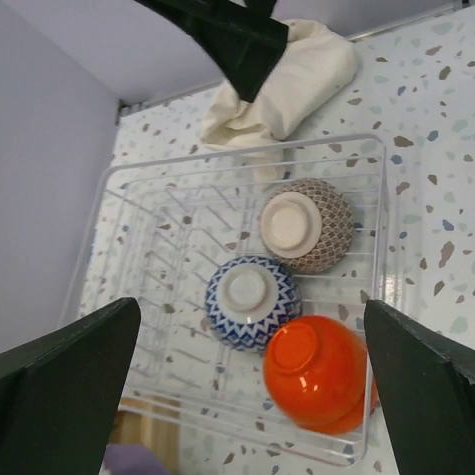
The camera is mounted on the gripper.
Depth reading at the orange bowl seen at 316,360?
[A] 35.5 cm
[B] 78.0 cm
[A] 35.5 cm
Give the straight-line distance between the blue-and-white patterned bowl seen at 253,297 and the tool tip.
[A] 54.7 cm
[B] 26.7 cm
[B] 26.7 cm
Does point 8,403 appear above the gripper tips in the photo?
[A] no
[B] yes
[A] no
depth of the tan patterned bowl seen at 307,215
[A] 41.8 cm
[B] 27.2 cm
[A] 41.8 cm
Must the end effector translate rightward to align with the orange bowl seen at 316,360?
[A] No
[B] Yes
[B] Yes
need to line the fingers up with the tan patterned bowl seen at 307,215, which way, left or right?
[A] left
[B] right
[B] right
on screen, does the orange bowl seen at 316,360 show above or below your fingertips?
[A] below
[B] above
[A] below
